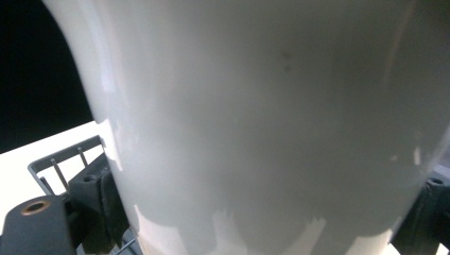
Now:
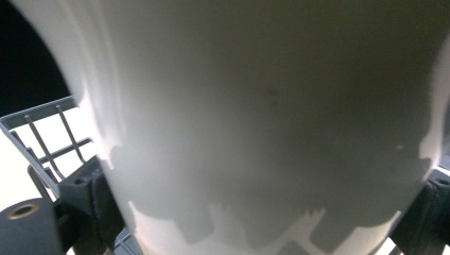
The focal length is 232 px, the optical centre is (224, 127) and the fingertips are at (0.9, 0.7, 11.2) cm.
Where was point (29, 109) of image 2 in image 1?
[54, 153]
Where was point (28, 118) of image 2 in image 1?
[53, 161]
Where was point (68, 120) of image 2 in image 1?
[87, 159]
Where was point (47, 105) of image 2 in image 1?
[70, 148]
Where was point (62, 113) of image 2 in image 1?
[82, 153]
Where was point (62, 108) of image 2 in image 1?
[82, 150]
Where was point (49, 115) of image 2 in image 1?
[71, 156]
